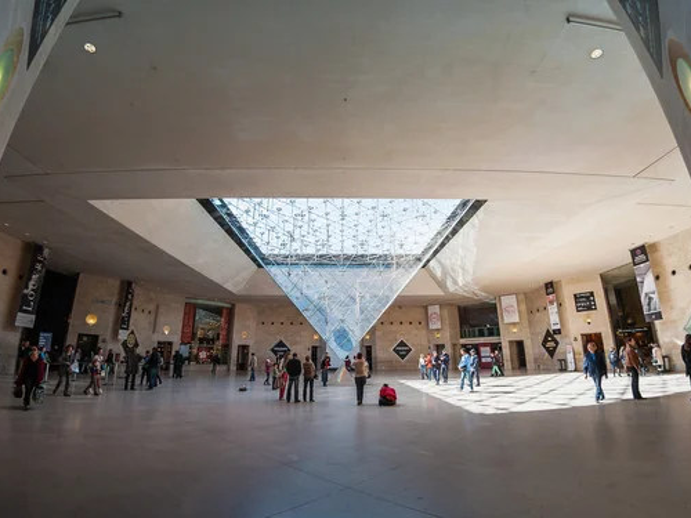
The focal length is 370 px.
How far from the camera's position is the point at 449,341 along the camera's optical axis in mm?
33408

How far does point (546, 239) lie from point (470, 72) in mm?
13262

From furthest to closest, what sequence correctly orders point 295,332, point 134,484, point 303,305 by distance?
point 295,332
point 303,305
point 134,484

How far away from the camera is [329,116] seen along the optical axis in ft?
22.7

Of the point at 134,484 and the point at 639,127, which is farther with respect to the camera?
the point at 639,127

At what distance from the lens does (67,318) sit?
2228 cm

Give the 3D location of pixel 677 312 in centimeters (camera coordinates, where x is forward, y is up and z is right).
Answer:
(1730, -253, 1561)

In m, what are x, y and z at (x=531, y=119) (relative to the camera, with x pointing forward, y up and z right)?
(7.02, 2.66, 3.54)

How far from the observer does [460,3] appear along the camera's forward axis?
4684 millimetres

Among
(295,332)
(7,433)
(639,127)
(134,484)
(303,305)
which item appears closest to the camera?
(134,484)

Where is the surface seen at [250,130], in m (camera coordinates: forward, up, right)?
(7.34, 2.56, -1.89)

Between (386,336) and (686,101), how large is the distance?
110ft

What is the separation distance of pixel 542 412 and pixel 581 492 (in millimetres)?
5346

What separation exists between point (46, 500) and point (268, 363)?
15299 mm

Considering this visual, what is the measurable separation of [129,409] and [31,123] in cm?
640

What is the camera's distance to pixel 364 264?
2241 cm

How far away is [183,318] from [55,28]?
29589 mm

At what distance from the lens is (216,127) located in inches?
285

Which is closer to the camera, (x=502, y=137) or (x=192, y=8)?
(x=192, y=8)

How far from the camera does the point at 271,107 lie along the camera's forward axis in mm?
6637

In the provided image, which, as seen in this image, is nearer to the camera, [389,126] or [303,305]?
[389,126]

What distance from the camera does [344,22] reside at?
16.3 ft

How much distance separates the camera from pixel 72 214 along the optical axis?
12.8 meters
